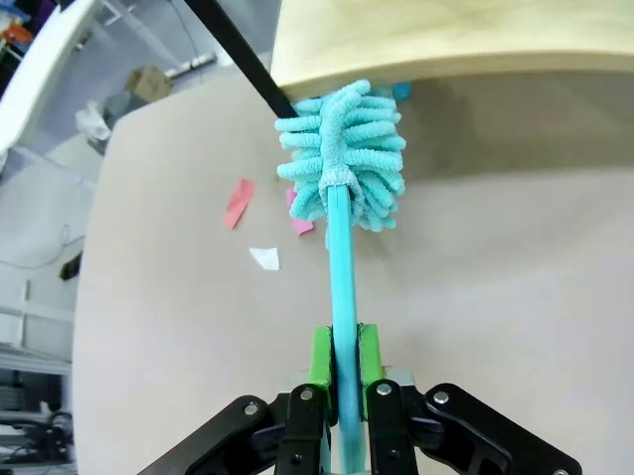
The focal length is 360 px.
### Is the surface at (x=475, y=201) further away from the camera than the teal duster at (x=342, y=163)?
Yep.

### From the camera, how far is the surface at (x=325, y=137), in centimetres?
Approximately 15 centimetres.

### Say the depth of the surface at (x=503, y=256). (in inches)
Approximately 10 inches.

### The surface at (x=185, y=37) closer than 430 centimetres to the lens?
Yep.

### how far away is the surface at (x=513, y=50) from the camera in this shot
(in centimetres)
Approximately 13 centimetres.

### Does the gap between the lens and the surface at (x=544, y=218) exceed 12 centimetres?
Yep.

